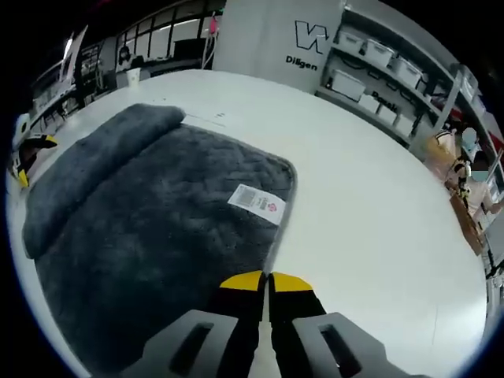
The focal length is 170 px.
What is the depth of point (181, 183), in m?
0.160
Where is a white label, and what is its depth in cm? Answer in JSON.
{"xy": [256, 203], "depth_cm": 16.1}
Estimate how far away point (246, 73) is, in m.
2.061
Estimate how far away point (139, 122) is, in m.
0.202
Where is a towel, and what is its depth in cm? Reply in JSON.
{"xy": [142, 228], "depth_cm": 11.8}
